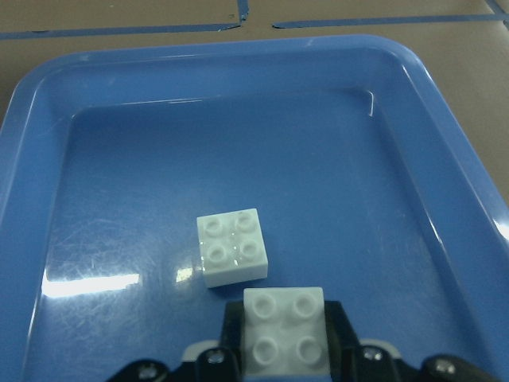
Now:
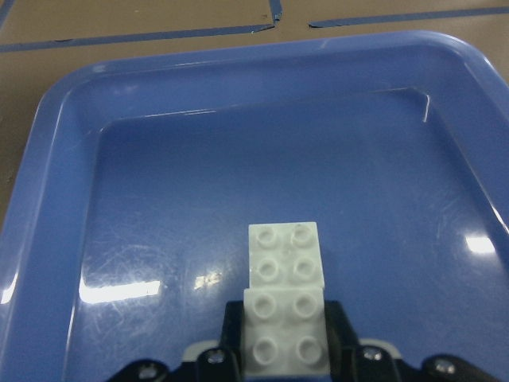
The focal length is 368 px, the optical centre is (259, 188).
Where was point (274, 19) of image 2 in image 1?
[241, 19]
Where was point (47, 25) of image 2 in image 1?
[22, 16]
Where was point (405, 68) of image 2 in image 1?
[353, 69]
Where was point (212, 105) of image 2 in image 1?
[178, 97]
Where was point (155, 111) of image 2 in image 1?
[124, 102]
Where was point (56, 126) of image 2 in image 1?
[29, 112]
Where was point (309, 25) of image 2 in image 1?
[273, 26]
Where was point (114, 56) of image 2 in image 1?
[88, 48]
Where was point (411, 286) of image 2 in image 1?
[343, 260]
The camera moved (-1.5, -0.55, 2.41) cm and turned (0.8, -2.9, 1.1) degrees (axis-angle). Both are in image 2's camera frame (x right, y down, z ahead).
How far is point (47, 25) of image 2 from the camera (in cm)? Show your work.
In image 1: (22, 16)
Lens distortion: small
With the camera's turn undone = (22, 16) rotated by (-0.8, 2.9, -1.1) degrees = (46, 32)
Parallax in y = 32 - 25 = 7 px, too small to triangulate
Depth ≈ 31.4 cm
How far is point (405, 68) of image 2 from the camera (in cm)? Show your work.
In image 1: (353, 69)
Lens distortion: small
With the camera's turn undone = (353, 69) rotated by (-0.8, 2.9, -1.1) degrees = (370, 71)
Parallax in x = 370 - 405 = -35 px
Pixels from centre = 370 - 259 = 111 px
Depth = (focal length × move right - pixels from centre × move ahead) / parallax = (368 × (-1.5) - 111 × 2.41) / (-35) = (-552 - 267.51) / (-35) = -819.51 / (-35) = 23.4 cm
